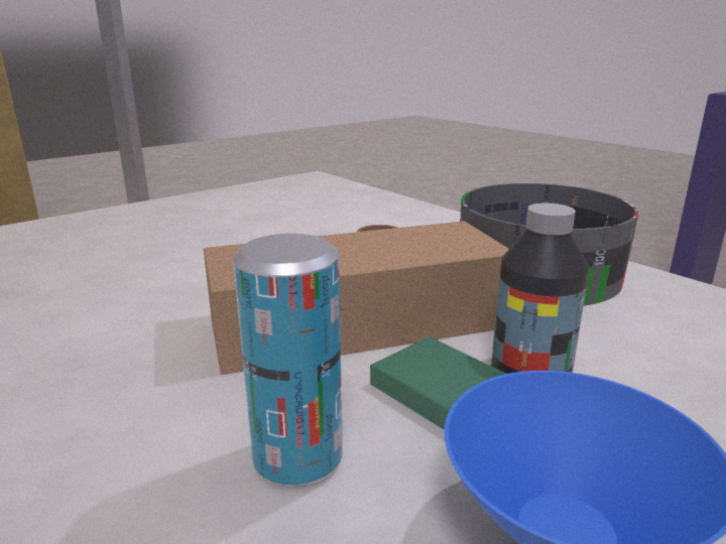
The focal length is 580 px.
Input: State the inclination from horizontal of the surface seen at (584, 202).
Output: 89°
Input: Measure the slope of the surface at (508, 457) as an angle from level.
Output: 51°
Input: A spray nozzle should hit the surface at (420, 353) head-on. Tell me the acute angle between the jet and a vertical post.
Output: 0°
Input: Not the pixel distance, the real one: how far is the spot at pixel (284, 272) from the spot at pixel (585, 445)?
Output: 19.1 cm
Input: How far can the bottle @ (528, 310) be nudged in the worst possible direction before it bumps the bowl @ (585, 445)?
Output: 6.1 cm
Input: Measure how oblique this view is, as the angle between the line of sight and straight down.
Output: 67°
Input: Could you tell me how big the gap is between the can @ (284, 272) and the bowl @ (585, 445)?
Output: 6.1 cm
